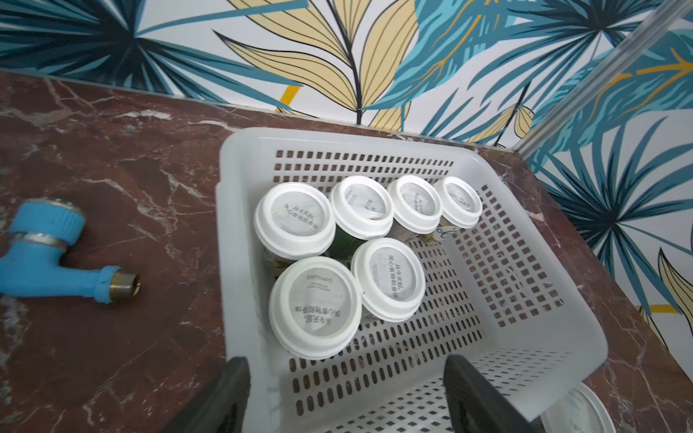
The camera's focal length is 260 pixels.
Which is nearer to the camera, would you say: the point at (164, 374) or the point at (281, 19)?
Going with the point at (164, 374).
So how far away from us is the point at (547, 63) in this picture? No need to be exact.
Around 553 mm.
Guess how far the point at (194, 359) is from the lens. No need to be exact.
215 mm from the camera.
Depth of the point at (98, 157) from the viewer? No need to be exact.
The point at (98, 157) sits about 278 mm away.
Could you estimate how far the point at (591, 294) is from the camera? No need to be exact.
Approximately 485 mm.
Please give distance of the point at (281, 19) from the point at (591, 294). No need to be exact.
Approximately 688 mm.
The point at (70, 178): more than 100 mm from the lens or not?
yes
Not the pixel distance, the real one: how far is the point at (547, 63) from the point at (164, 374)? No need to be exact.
My estimate is 792 mm.
